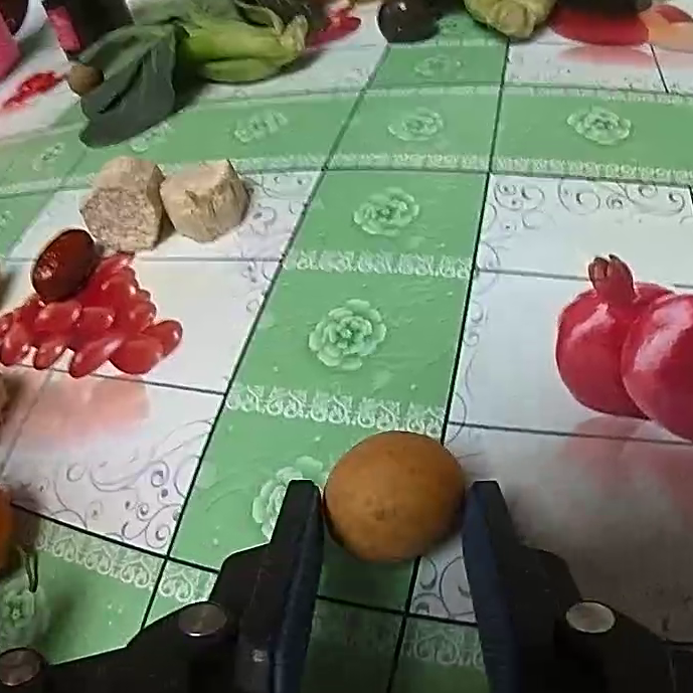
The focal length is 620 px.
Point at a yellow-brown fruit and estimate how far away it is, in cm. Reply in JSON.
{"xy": [394, 496], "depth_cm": 11.1}
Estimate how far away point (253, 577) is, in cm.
9.0
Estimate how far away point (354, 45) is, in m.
0.285
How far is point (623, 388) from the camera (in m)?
0.141
